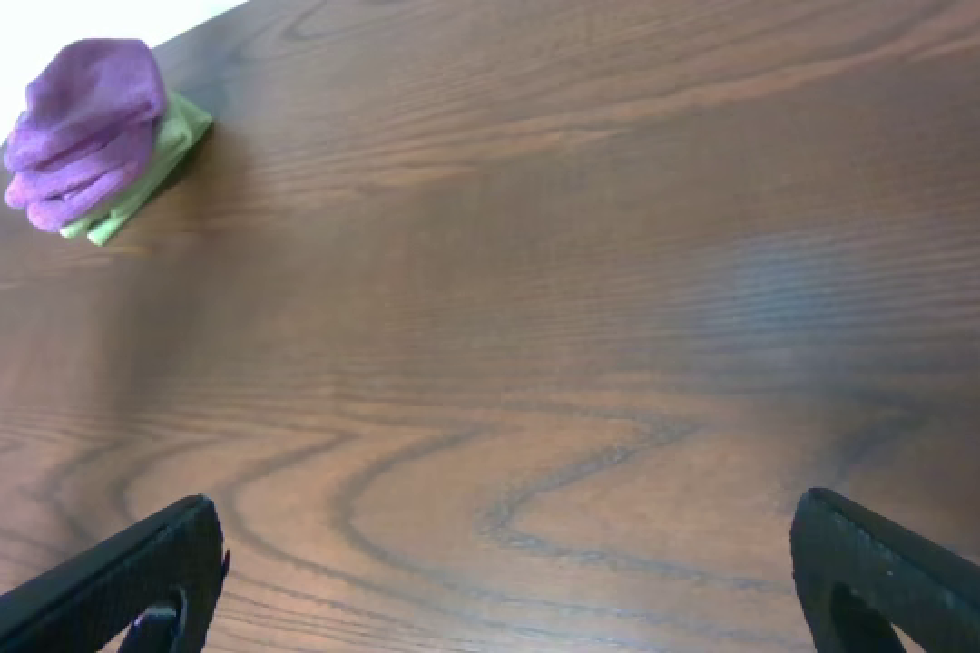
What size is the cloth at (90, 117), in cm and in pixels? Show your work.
Physical span ≈ 18.9 cm
Edge pixels: (49, 229), (119, 40)
Span in the image = √((119 - 49)² + (229 - 40)²) = 202 px
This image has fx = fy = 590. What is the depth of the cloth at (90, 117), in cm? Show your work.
Depth = focal length · physical span / span in the image = 590 · 18.9 / 202 = 55.2 cm
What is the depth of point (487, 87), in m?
0.42
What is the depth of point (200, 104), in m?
0.63
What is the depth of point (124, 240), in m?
0.57
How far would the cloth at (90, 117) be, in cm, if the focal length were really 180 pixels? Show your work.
Depth = focal length · physical span / span in the image = 180 · 18.9 / 202 = 16.8 cm
